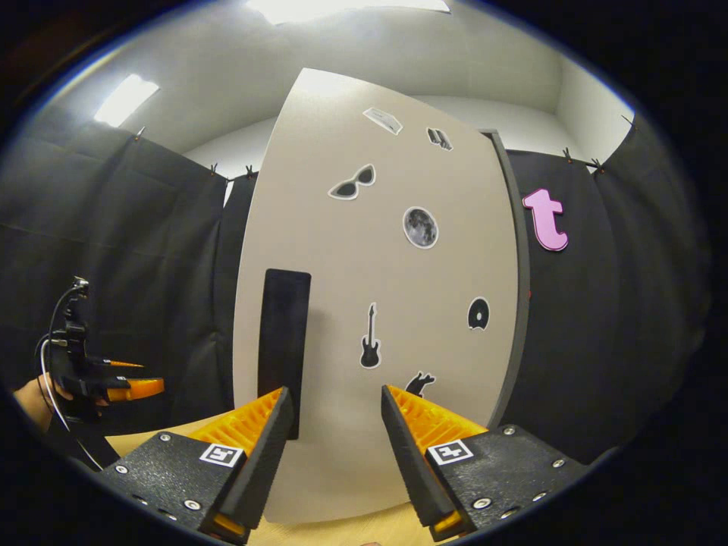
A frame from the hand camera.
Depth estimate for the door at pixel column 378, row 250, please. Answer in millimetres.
221

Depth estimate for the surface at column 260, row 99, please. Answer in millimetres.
1626

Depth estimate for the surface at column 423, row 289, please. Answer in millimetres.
239

